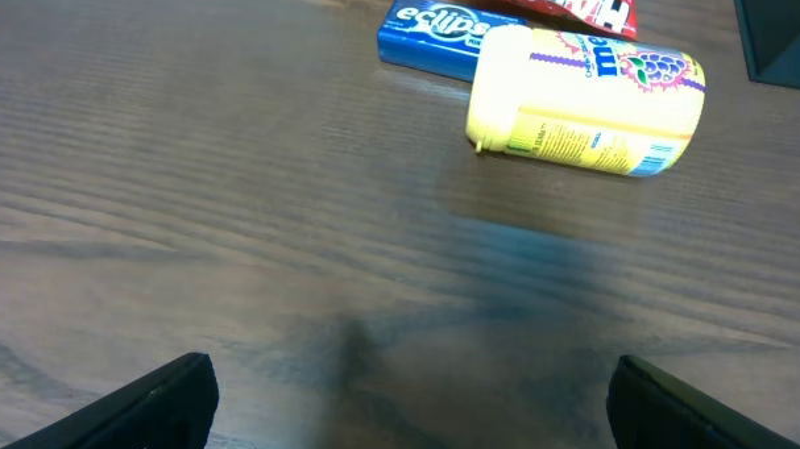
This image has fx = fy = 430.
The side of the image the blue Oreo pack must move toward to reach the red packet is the right.
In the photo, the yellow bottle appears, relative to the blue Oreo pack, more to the right.
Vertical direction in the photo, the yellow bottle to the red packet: up.
